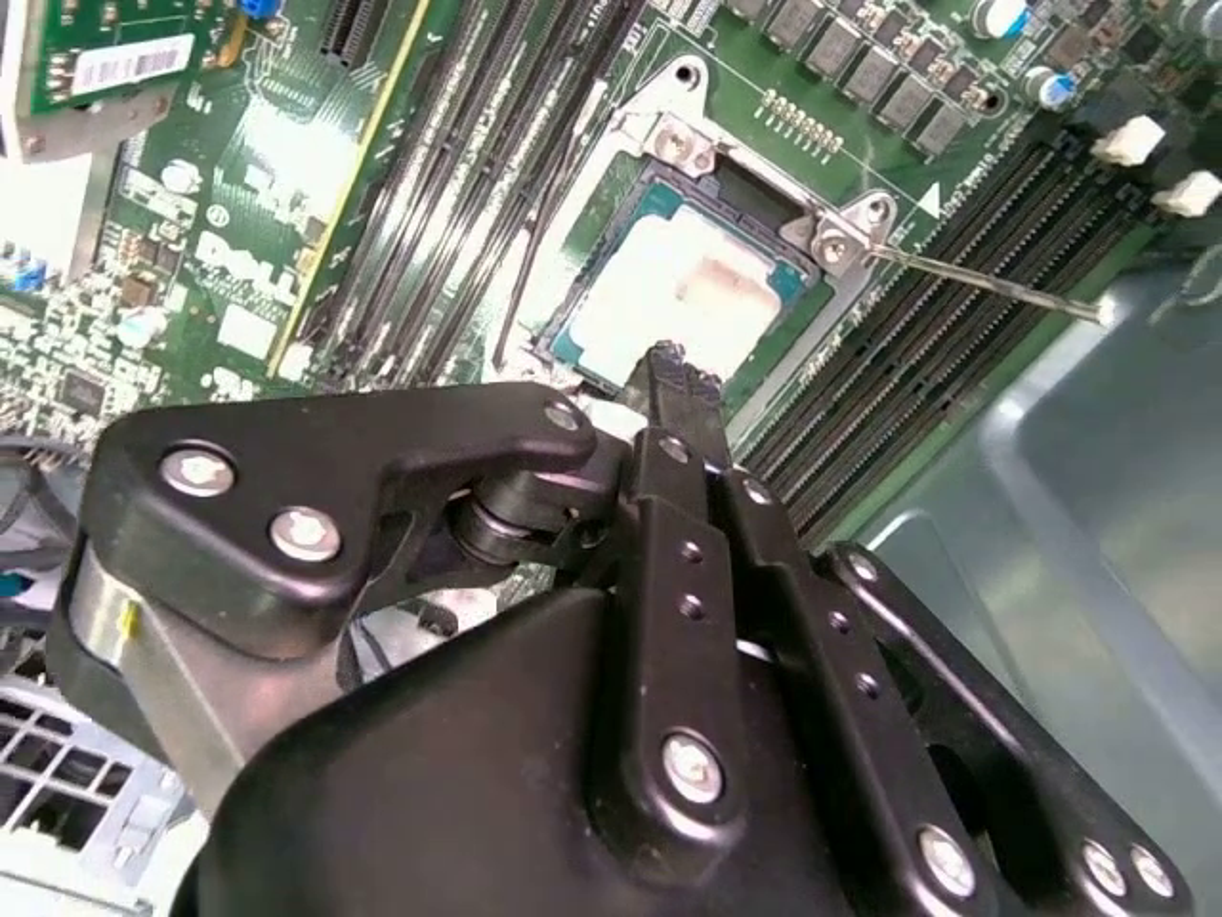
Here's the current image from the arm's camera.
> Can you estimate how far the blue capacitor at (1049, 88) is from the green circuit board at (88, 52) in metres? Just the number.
0.181
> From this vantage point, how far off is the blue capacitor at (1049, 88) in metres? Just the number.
0.160
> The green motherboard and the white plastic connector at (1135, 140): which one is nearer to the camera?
white plastic connector
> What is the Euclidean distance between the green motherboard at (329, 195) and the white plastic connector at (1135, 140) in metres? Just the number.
0.181
